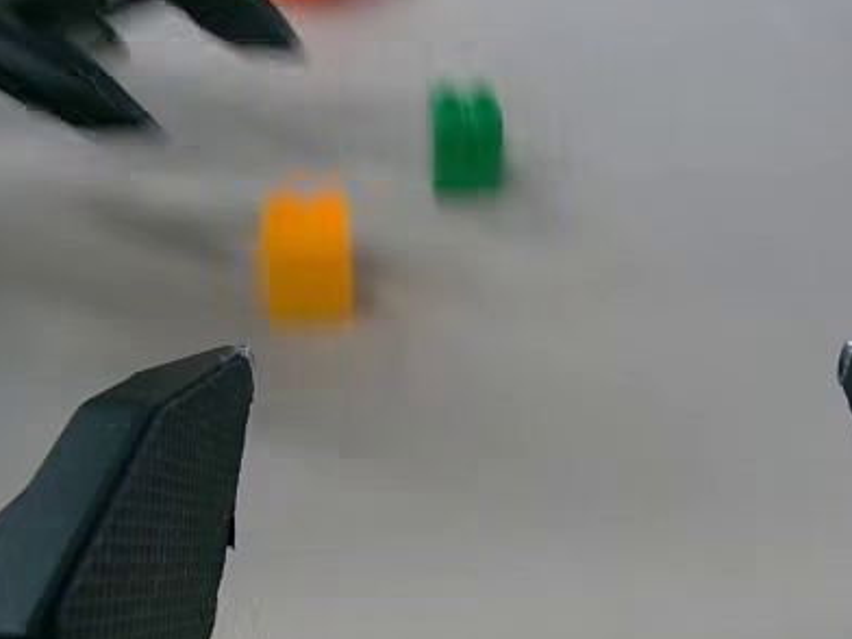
Is the yellow cube at [307, 224] to the left or right of the green cube at [466, 120] in the image? Left.
Would the gripper, opening to 0.01m, be wide enough for the green cube at [466, 120]? No.
quick one: in the image, would the green cube at [466, 120] go down or up to get to the yellow cube at [307, 224]? Down.
